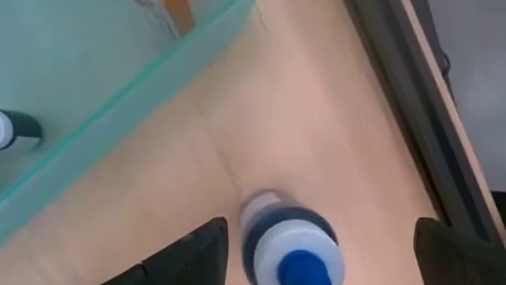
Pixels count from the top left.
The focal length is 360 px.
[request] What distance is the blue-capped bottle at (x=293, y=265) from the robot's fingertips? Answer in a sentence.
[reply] The distance from the fingertips to the blue-capped bottle at (x=293, y=265) is 1.3 centimeters.
